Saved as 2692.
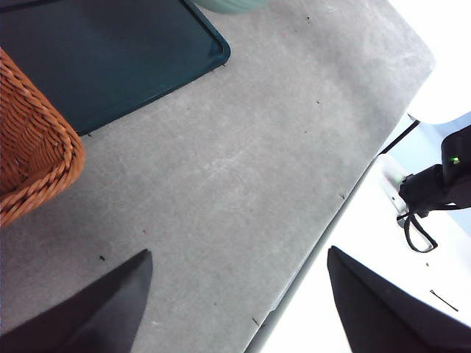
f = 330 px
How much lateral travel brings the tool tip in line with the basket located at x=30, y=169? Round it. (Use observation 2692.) It's 17 centimetres left.
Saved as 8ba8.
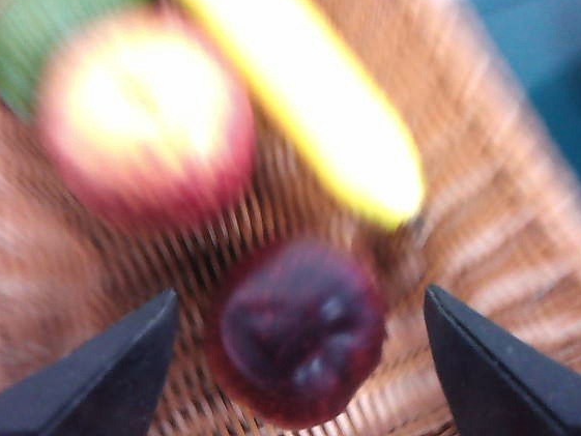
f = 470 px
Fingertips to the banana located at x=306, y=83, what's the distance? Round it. About 10 centimetres.
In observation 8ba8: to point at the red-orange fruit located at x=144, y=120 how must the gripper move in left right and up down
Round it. Roughly 5 centimetres left and 4 centimetres up.
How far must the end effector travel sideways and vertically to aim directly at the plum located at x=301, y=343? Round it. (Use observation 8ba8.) Approximately 0 centimetres left and 2 centimetres down.
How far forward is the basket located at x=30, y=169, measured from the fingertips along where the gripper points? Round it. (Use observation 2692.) 16 centimetres ahead.
